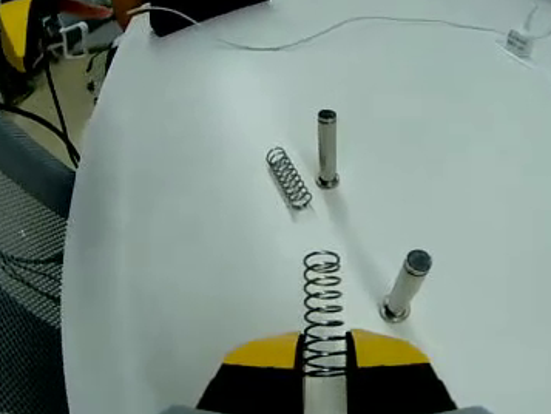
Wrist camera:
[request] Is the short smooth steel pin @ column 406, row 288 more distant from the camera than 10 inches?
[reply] nope
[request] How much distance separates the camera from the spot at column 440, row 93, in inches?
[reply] roughly 11.3 inches
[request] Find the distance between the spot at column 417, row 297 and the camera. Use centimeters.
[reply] roughly 16.8 centimeters
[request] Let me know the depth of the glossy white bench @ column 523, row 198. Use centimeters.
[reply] roughly 19.4 centimeters
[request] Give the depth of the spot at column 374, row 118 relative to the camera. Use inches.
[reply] roughly 10.6 inches
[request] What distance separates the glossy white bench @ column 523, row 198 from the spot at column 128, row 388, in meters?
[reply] roughly 0.297 meters
